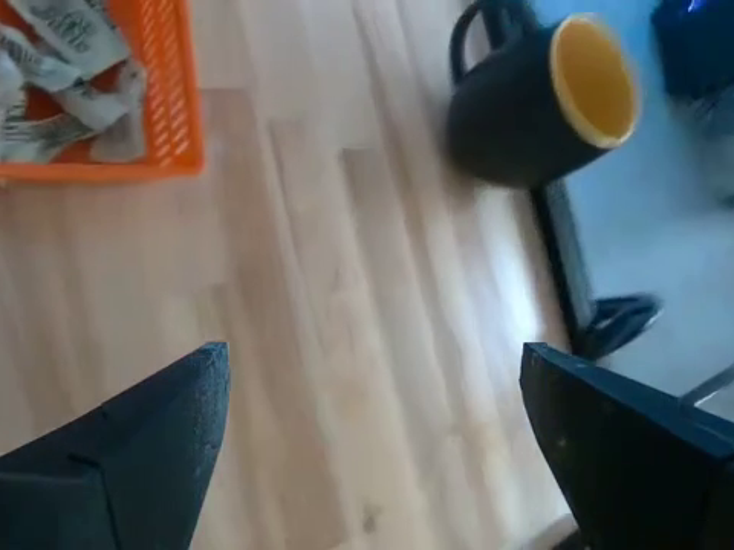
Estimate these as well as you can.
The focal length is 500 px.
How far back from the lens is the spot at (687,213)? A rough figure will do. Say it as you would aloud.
Two hundred fifty-one centimetres
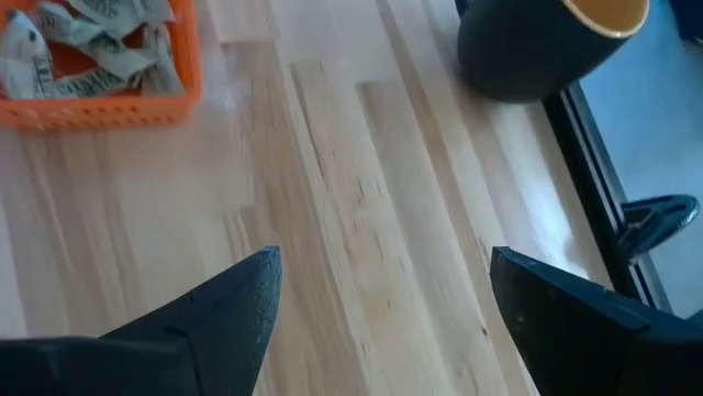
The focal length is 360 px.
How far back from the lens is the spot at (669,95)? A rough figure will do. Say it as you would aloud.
One hundred ninety-six centimetres
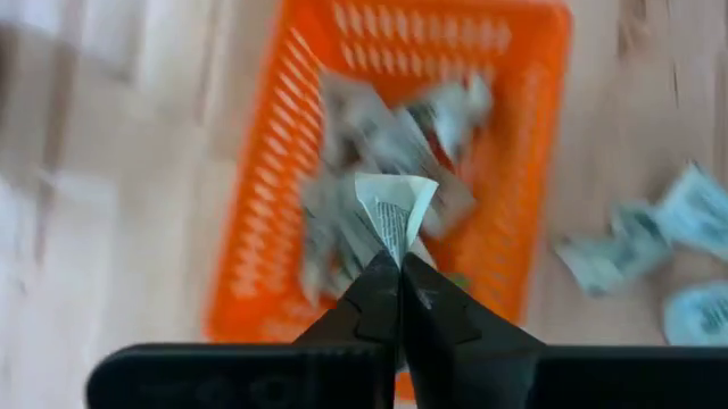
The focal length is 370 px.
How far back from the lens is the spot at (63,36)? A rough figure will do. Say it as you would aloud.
Twenty-three centimetres
